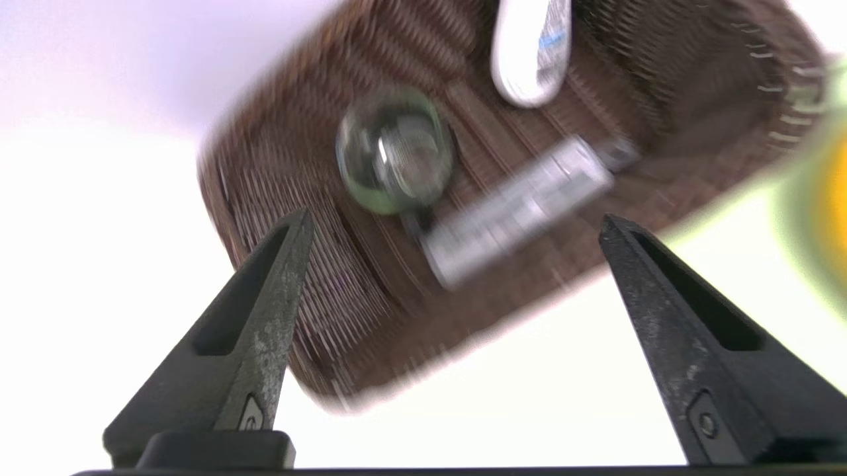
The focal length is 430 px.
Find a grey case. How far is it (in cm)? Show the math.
Location: (530, 198)
Endpoints: (429, 265), (600, 157)
Apparent span = √((600 − 429)² + (265 − 157)²) = 202 px
Real span ≈ 14.0 cm
Distance from the camera = focal length × real span / apparent span = 430 × 14.0 / 202 = 29.8 cm
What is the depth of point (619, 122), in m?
0.275
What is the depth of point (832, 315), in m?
0.234
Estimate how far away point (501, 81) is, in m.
0.268
